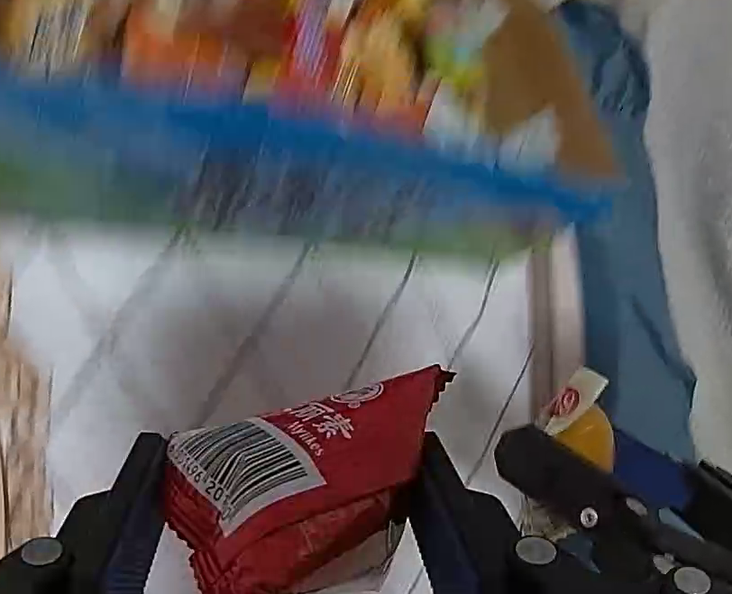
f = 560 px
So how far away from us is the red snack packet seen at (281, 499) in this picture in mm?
Somewhere near 97 mm.

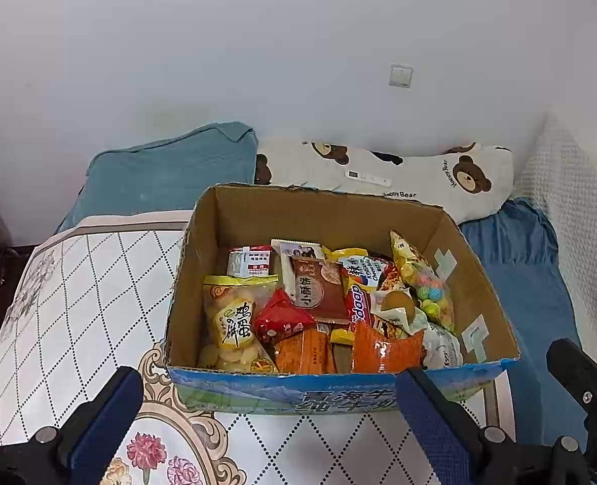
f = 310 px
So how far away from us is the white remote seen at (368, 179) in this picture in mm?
Somewhere near 1078 mm.

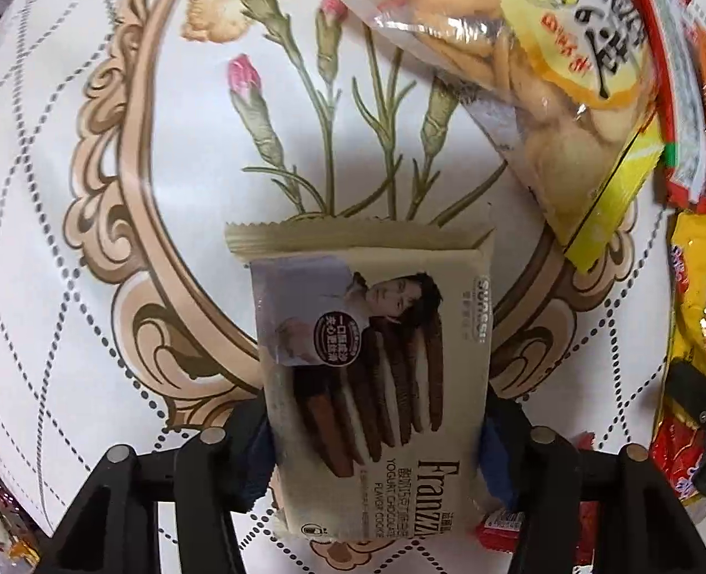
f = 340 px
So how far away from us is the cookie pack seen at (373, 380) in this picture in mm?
Somewhere near 80 mm.

